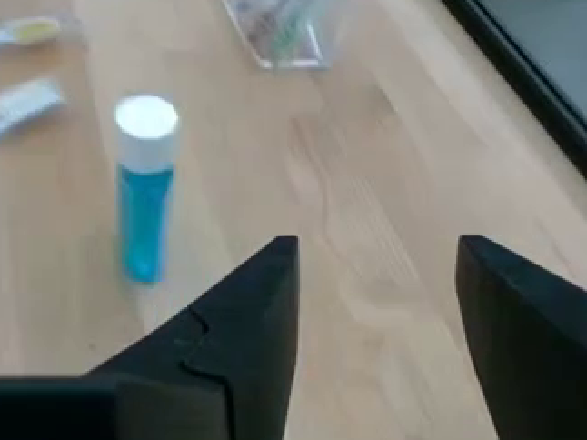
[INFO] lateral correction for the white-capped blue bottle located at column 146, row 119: Left
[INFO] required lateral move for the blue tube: Left
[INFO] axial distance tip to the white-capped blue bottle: 10.8 cm
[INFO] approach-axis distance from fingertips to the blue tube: 11.0 cm
